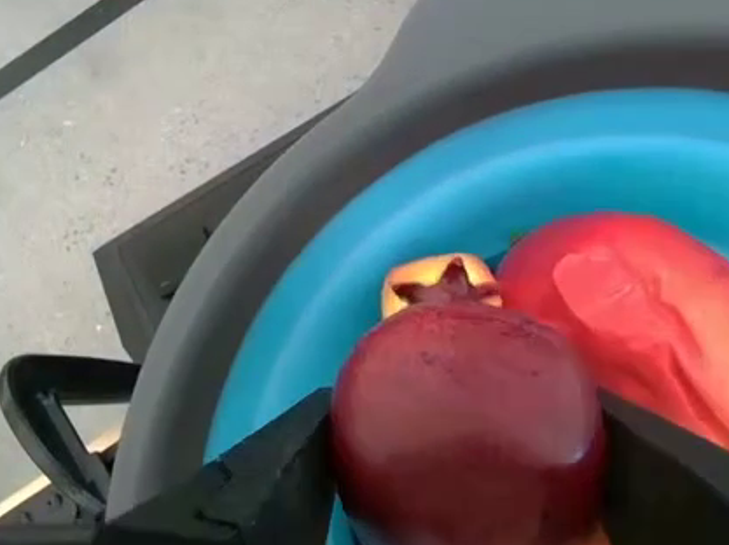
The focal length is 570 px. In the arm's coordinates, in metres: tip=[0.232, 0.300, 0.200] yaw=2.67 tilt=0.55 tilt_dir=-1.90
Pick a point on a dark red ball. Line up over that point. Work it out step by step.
Dark red ball: at (471, 444)
Going straight down, the gripper lands at: (455, 406)
Gap right in the picture ≈ 0.002 m
Gap up in the picture ≈ -0.006 m
Picture right, in the arm's axes = (cos(yaw), sin(yaw)) = (cos(2.67), sin(2.67)) = (-0.891, 0.454)
Picture up, in the arm's axes = (-sin(yaw), cos(yaw)) = (-0.454, -0.891)
Move = gap right × picture right + gap up × picture up = 0.002 × (-0.891, 0.454) + (-0.006) × (-0.454, -0.891) = (0.001, 0.006) m
New position = tip + move = (0.232, 0.300) + (0.001, 0.006) = (0.233, 0.306) m
Distance to move = √(0.001² + 0.006²) = 0.006 m
Lined up already (within 0.02 m)? 0.006 < 0.02, so yes
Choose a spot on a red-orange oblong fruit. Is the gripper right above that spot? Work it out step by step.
Red-orange oblong fruit: at (679, 338)
Going straight down, the gripper lands at: (455, 406)
Gap right in the picture ≈ 0.044 m
Gap up in the picture ≈ 0.013 m
Picture right, in the arm's axes = (cos(yaw), sin(yaw)) = (cos(2.67), sin(2.67)) = (-0.891, 0.454)
Picture up, in the arm's axes = (-sin(yaw), cos(yaw)) = (-0.454, -0.891)
Move = gap right × picture right + gap up × picture up = 0.044 × (-0.891, 0.454) + 0.013 × (-0.454, -0.891) = (-0.045, 0.008) m
New position = tip + move = (0.232, 0.300) + (-0.045, 0.008) = (0.187, 0.308) m
Distance to move = √((-0.045)² + 0.008²) = 0.046 m
Lined up (within 0.02 m)? 0.046 ≥ 0.02, so no
